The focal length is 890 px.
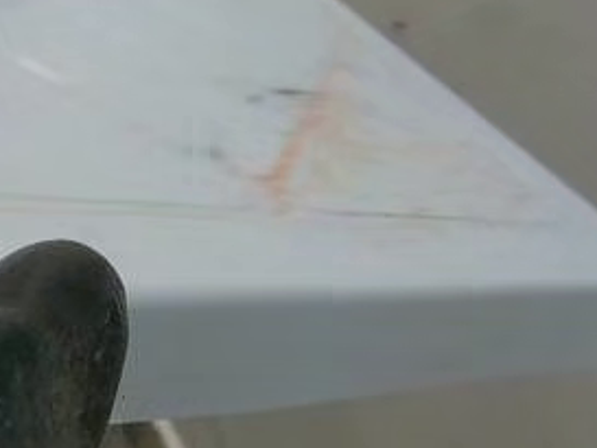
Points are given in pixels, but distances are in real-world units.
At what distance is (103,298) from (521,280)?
21.2 centimetres

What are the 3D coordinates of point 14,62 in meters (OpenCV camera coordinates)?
(-0.089, -0.051, 0.282)

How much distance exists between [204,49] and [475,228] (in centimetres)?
13.2

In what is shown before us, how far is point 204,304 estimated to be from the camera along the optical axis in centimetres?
21.3

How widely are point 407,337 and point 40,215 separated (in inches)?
4.33

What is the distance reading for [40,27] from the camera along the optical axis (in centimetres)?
31.1

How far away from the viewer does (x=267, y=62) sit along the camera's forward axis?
370mm

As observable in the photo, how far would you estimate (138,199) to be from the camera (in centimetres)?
23.9

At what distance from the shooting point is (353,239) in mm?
265

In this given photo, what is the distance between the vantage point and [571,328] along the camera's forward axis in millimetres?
316

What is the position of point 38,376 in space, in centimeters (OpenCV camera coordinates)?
(-2.2, 1.3, 7.6)

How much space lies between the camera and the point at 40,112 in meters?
0.261

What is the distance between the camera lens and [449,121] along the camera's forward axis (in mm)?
401

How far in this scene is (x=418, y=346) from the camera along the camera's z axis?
26.6 centimetres

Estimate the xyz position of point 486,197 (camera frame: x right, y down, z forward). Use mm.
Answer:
(73, -10, 339)
